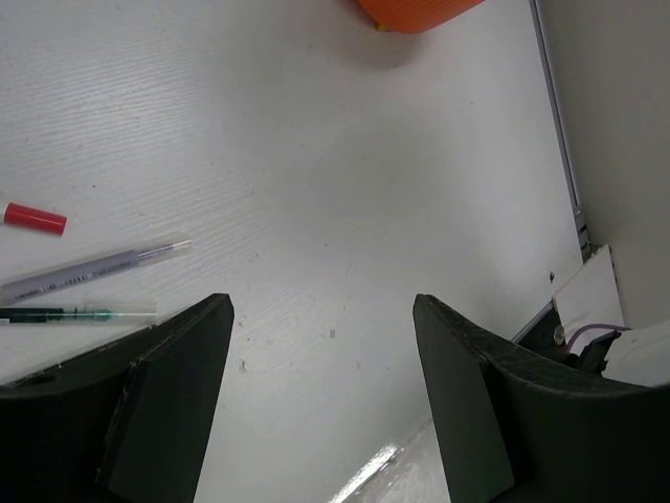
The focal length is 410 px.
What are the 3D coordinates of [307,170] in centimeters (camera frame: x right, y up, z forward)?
(-2.7, 7.7, 36.3)

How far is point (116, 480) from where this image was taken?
73mm

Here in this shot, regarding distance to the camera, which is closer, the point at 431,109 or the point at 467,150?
the point at 431,109

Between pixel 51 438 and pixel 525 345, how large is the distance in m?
0.59

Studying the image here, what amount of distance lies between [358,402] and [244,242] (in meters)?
0.20

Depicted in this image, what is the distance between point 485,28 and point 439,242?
0.28 m

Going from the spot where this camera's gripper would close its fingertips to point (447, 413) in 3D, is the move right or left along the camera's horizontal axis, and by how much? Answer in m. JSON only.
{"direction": "right", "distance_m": 0.034}

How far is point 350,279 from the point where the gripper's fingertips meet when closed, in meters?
0.24

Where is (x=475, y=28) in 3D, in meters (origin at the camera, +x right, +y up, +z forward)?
(0.167, 0.277, 0.492)

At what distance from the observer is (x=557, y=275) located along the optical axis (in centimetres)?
61.6

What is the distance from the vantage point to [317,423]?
1.237ft

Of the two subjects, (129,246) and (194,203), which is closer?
(129,246)

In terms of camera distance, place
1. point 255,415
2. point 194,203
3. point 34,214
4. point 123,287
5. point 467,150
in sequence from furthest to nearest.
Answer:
point 467,150 → point 255,415 → point 194,203 → point 123,287 → point 34,214

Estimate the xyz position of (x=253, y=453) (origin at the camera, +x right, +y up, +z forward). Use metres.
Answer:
(-0.071, -0.164, 0.342)

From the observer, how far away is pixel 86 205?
26.9 cm

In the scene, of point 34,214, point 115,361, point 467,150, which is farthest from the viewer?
point 467,150

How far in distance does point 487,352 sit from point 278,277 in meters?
0.28

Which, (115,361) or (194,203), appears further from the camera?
(194,203)

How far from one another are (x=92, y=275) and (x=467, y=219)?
0.39 meters

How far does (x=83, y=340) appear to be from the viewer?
0.884ft

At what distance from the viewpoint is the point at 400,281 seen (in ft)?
1.41

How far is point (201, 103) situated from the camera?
0.31m

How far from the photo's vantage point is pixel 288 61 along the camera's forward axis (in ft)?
1.15

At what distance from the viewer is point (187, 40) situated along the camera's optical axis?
302 mm

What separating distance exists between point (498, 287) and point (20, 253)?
1.623ft

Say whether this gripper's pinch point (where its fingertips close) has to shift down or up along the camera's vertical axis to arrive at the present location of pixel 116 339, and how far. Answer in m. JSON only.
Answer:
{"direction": "down", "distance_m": 0.040}

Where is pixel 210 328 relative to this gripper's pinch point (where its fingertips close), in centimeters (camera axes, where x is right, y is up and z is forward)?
(-3.3, -0.5, -2.5)
